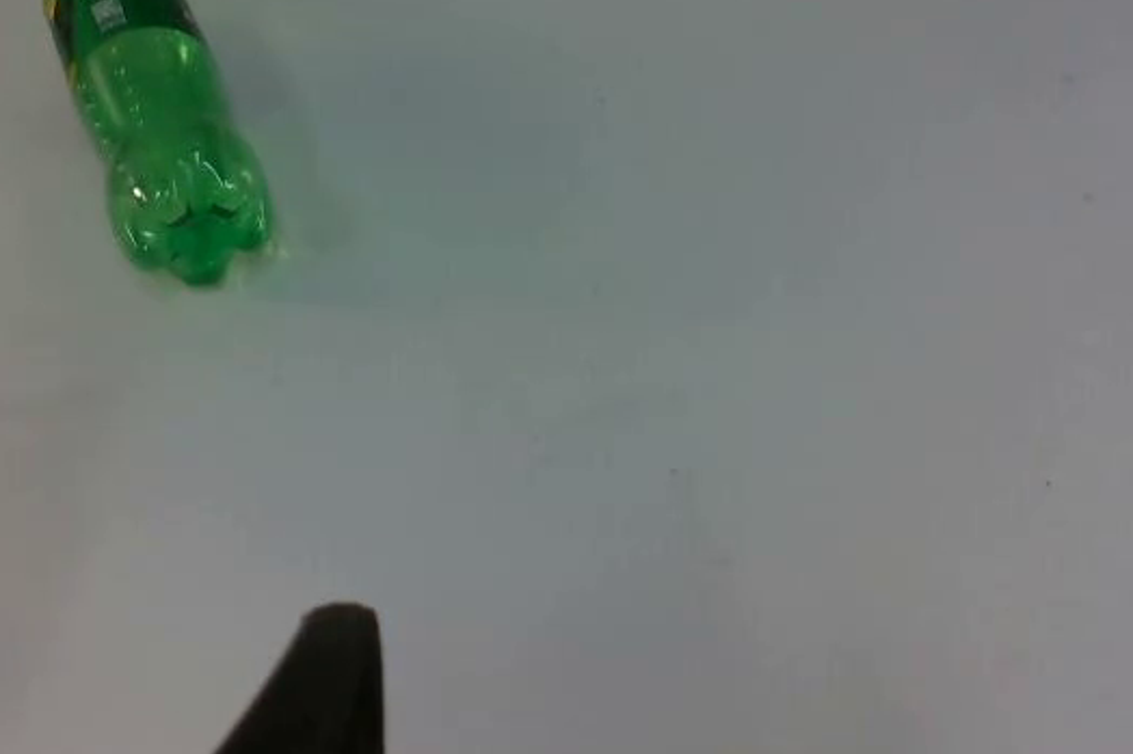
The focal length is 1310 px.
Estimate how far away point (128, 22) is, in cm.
54.2
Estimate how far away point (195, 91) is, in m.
0.53
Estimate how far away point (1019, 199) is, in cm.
54.5
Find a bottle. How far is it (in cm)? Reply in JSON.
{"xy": [184, 189], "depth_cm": 50.0}
